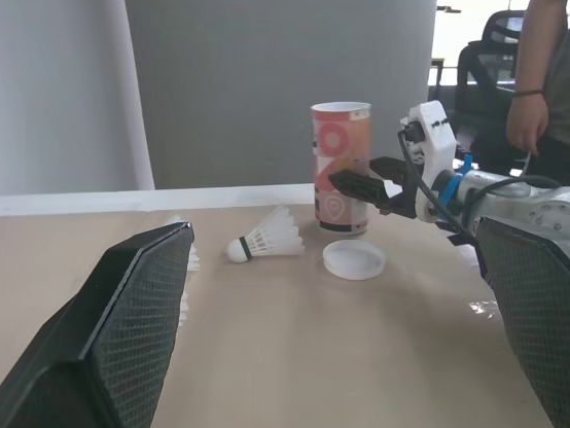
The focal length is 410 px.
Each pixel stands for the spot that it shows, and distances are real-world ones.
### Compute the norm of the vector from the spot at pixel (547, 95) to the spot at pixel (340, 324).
roughly 33.7in

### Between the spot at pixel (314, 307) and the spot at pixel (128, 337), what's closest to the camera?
the spot at pixel (128, 337)

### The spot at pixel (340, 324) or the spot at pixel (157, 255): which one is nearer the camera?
the spot at pixel (157, 255)

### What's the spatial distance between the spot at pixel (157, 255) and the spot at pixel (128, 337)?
roughly 0.7in

